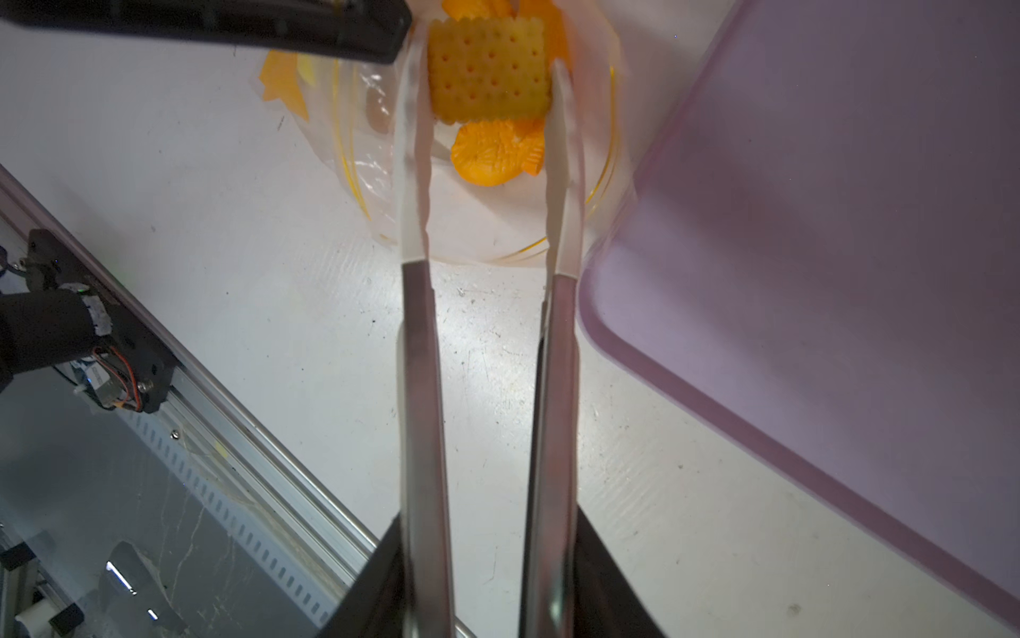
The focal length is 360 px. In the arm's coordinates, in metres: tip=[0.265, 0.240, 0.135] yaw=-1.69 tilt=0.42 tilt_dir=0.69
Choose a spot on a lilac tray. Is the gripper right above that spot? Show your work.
Lilac tray: at (802, 280)
Spot straight below the gripper: (497, 521)
Error right in the picture ~ 0.109 m
Error up in the picture ~ 0.054 m
Picture right, in the arm's axes = (cos(yaw), sin(yaw)) = (cos(-1.69), sin(-1.69)) = (-0.119, -0.993)
Picture up, in the arm's axes = (-sin(yaw), cos(yaw)) = (0.993, -0.119)
Move = error right * picture right + error up * picture up = 0.109 * (-0.119, -0.993) + 0.054 * (0.993, -0.119) = (0.041, -0.115) m
Goal = tip + move = (0.265, 0.240) + (0.041, -0.115) = (0.306, 0.125) m
Distance to move = sqrt(0.041**2 + (-0.115)**2) = 0.122 m
Lined up (within 0.02 m)? 0.122 >= 0.02, so no
